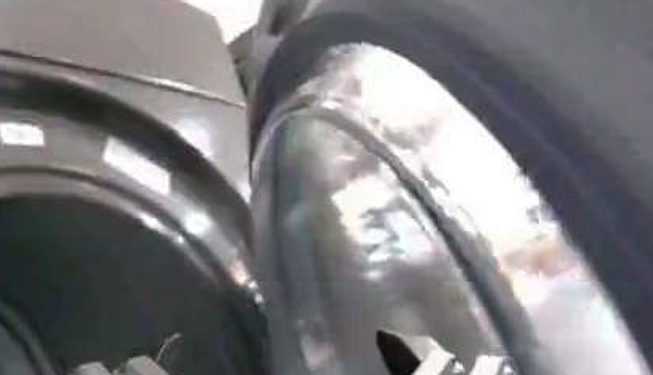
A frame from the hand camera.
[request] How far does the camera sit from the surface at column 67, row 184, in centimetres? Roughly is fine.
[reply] The depth is 39 centimetres.
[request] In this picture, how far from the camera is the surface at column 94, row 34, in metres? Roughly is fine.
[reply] About 0.51 metres.
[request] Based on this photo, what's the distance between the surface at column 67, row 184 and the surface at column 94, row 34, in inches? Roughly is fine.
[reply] Looks like 8 inches.
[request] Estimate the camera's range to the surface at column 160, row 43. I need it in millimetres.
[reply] It's about 596 millimetres away.
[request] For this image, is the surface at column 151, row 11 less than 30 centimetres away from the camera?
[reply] Nope
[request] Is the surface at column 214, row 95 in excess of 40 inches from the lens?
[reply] Nope
